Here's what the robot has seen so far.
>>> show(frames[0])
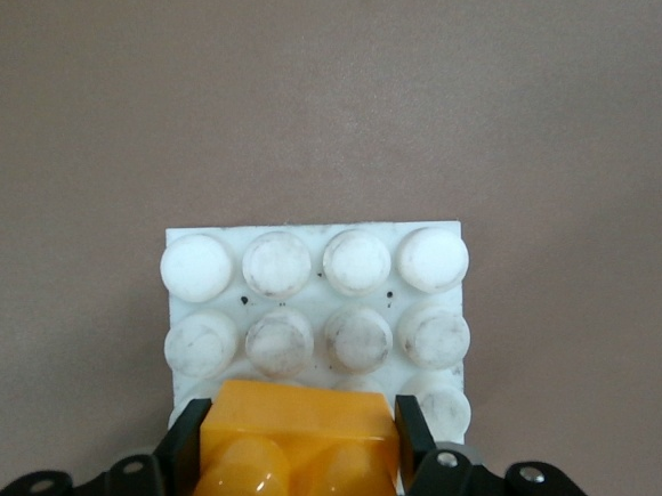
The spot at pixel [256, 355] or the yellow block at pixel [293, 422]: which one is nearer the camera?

yellow block at pixel [293, 422]

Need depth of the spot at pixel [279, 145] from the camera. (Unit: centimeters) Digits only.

19.5

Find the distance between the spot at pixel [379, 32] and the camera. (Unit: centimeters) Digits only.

19.6

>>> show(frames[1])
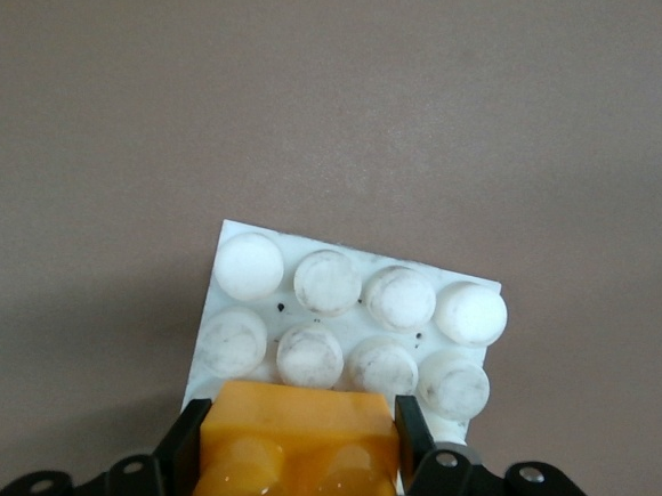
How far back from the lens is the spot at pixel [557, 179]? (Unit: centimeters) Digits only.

20.8

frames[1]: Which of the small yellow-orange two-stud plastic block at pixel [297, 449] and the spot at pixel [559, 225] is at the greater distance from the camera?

spot at pixel [559, 225]

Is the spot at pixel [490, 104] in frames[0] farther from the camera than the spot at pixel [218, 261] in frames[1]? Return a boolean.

true

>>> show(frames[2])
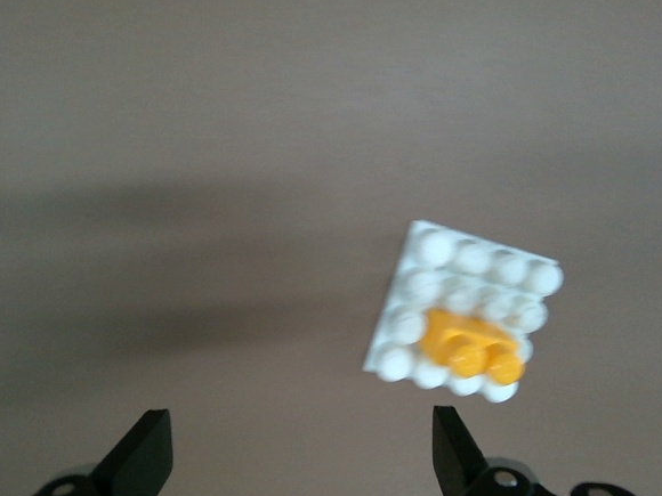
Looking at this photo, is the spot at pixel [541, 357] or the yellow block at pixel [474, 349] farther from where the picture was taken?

spot at pixel [541, 357]

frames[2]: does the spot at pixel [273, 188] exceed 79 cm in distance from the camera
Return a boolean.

false

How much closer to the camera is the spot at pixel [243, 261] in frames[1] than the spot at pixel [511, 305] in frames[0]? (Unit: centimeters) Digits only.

3.1

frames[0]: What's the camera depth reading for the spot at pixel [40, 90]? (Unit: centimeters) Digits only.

18.8

